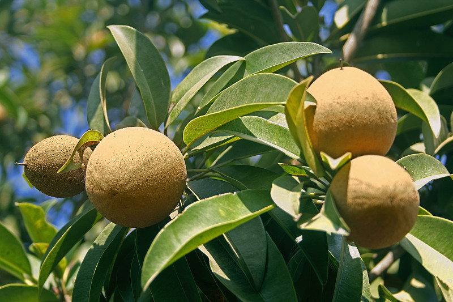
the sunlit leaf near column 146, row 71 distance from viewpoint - 0.487 metres.
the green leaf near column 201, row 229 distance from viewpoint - 0.344 metres.
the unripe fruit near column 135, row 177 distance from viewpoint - 0.389 metres.
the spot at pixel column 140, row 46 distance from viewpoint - 0.493 metres.
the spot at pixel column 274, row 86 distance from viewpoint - 0.403 metres.
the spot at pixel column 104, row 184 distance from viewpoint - 0.390 metres.
